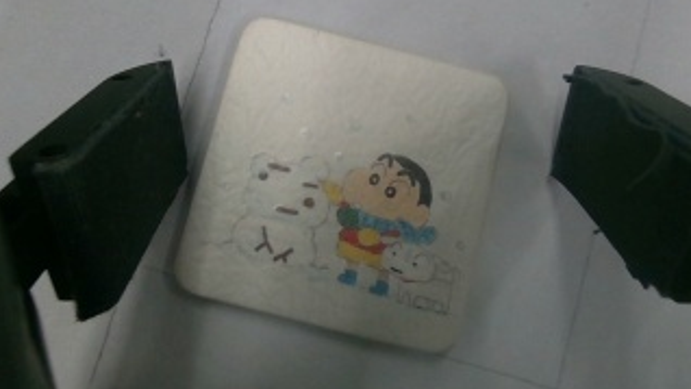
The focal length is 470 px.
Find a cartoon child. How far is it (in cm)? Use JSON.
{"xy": [381, 198], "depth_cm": 9.5}
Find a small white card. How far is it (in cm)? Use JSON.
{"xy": [340, 203], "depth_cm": 9.4}
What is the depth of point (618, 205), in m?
0.075
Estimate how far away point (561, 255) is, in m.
0.099
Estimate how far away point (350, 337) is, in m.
0.097
